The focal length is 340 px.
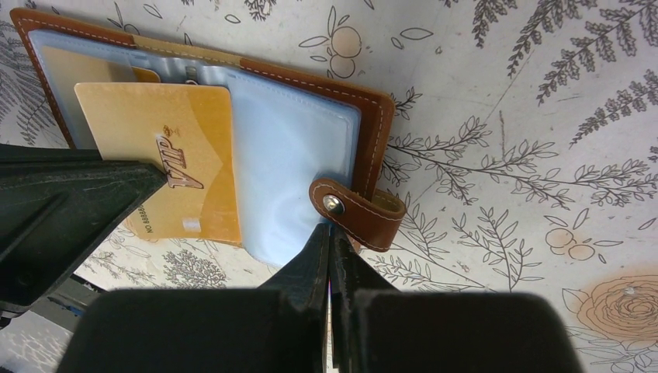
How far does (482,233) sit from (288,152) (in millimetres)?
84

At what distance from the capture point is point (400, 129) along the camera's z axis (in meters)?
0.120

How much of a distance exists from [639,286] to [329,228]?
0.121m

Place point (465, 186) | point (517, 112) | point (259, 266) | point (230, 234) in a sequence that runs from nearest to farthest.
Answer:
1. point (517, 112)
2. point (465, 186)
3. point (230, 234)
4. point (259, 266)

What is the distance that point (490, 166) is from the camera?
0.386ft

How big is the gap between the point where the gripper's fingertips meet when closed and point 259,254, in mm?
47

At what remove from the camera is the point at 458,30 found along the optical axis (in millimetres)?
97

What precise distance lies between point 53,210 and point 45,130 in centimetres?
7.6

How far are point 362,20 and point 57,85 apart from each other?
13.3 centimetres

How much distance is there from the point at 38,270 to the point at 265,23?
0.467ft

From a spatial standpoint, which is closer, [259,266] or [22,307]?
[22,307]

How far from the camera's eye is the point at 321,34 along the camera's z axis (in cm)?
10.9

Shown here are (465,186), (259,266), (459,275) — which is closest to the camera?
(465,186)

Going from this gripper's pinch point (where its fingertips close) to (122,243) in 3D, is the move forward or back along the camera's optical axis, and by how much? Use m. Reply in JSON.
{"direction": "forward", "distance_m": 0.075}

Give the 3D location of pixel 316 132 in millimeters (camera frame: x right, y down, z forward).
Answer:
(-6, -21, 121)

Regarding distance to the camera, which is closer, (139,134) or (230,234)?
(139,134)

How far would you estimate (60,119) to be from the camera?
0.156m

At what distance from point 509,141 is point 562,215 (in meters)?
0.037

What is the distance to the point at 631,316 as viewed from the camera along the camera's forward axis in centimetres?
13.6

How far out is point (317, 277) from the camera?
86 millimetres

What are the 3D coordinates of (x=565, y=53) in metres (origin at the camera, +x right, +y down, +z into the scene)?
(0.065, -0.038, 0.092)

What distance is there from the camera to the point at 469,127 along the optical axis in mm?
112

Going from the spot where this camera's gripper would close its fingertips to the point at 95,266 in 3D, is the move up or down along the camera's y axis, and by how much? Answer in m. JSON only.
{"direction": "down", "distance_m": 0.040}

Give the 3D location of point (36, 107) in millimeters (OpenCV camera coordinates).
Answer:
(-153, -43, 172)

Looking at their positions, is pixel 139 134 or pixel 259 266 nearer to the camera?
pixel 139 134

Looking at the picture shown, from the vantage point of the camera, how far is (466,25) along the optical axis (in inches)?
3.76

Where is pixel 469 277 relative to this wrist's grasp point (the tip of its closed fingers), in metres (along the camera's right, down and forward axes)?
(0.063, 0.021, 0.001)
